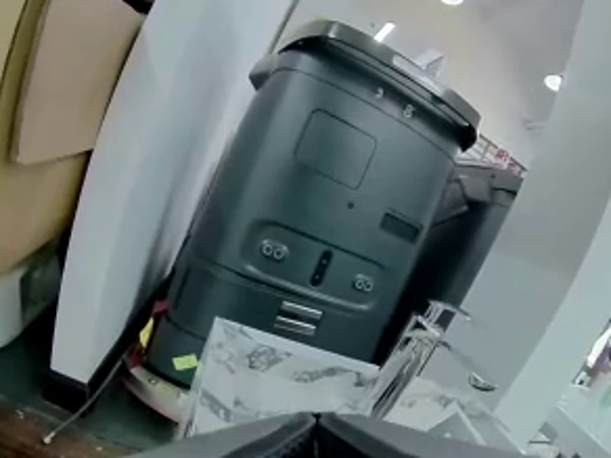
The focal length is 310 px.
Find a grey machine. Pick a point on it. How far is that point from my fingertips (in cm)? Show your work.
Where the fingertips would meet: at (335, 403), depth ~ 11.0 cm
Grey machine: at (306, 241), depth ~ 68.3 cm
Ahead = object depth - fingertip depth = 68.3 - 11.0 = 57.3 cm
Right of the fingertips ~ -2.4 cm
Down from the fingertips ~ -8.9 cm
Distance = sqrt(ahead**2 + right**2 + down**2) = sqrt(57.3**2 + (-2.4)**2 + (-8.9)**2) = 58.0 cm
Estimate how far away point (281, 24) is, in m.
1.41
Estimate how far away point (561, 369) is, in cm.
53.3
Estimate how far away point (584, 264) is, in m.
0.47
